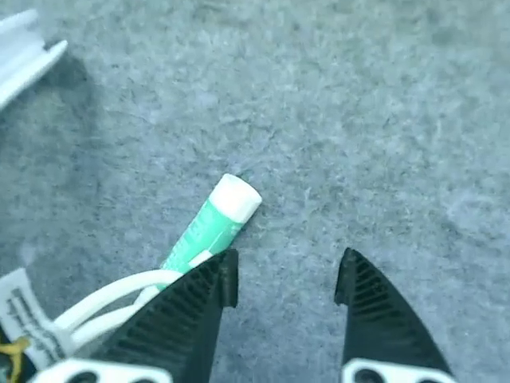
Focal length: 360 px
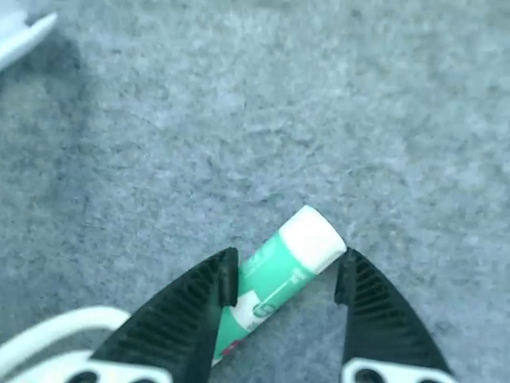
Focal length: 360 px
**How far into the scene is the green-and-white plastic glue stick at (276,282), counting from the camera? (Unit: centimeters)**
12.1

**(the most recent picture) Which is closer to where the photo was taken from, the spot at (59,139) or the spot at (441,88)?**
spot at (441,88)

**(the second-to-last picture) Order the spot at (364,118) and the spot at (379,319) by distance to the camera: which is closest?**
spot at (379,319)

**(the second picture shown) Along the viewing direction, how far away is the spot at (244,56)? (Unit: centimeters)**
12.4

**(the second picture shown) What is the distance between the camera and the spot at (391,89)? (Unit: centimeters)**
11.7

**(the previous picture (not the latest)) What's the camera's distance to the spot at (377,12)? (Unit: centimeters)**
14.5

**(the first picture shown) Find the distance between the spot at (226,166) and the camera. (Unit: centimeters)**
16.4

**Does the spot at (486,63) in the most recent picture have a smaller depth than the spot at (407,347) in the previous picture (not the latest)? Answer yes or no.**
No.

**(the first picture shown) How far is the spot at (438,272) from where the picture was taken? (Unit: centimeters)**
15.1

